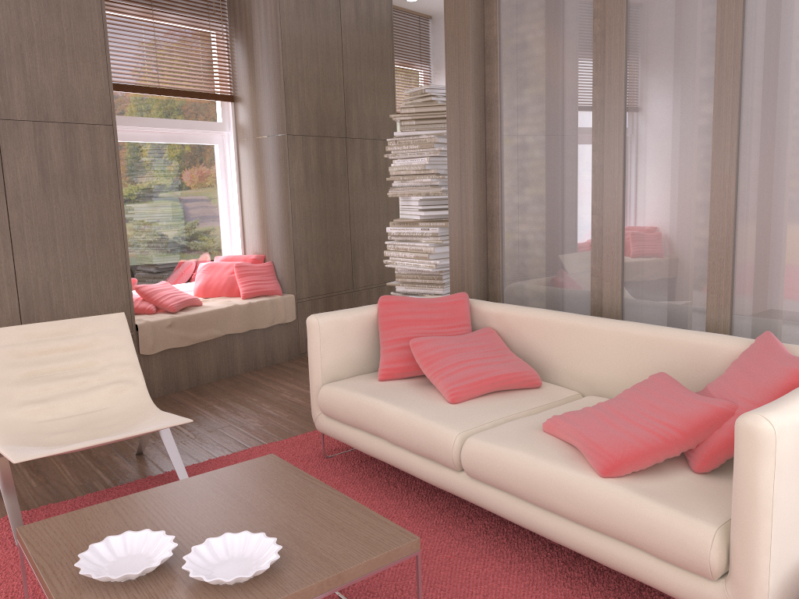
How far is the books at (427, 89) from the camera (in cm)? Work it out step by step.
Opposite edges: (403, 92), (445, 90)
Actual size ≈ 30.3 cm
Size in pixels = √((445 - 403)² + (92 - 90)²) = 42 px
Focal length ≈ 690 px
Depth = focal length · actual size / size in pixels = 690 · 30.3 / 42 = 497.8 cm
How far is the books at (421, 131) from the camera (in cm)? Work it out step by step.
Opposite edges: (402, 132), (446, 130)
Actual size ≈ 32.8 cm
Size in pixels = √((446 - 402)² + (132 - 130)²) = 44 px
Depth = focal length · actual size / size in pixels = 690 · 32.8 / 44 = 514.4 cm
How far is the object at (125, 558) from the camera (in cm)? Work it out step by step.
Opposite edges: (74, 565), (174, 538)
Actual size ≈ 26.9 cm
Size in pixels = √((174 - 74)² + (565 - 538)²) = 104 px
Depth = focal length · actual size / size in pixels = 690 · 26.9 / 104 = 178.5 cm
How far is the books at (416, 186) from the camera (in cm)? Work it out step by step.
Opposite edges: (391, 186), (447, 186)
Actual size ≈ 41.6 cm
Size in pixels = 447 - 391 = 56 px
Depth = focal length · actual size / size in pixels = 690 · 41.6 / 56 = 512.6 cm
